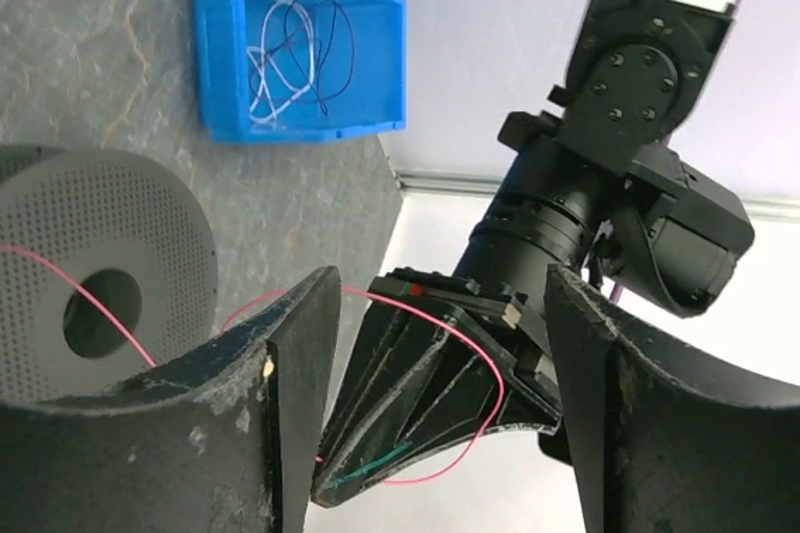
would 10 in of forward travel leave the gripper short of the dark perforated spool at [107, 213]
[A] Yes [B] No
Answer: [B] No
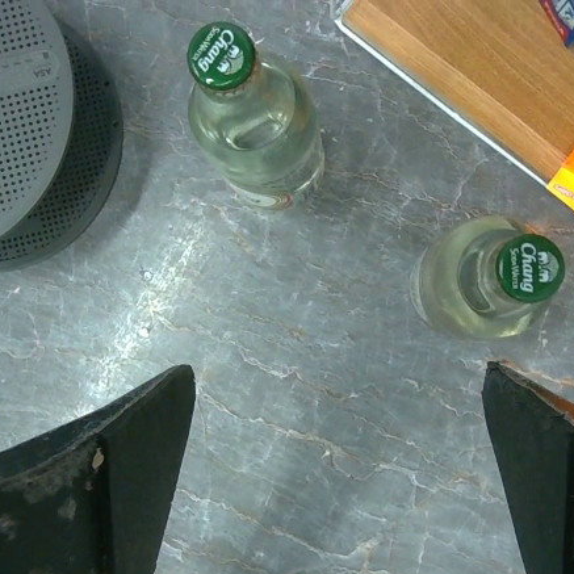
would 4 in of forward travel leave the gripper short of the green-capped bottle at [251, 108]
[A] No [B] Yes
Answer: [B] Yes
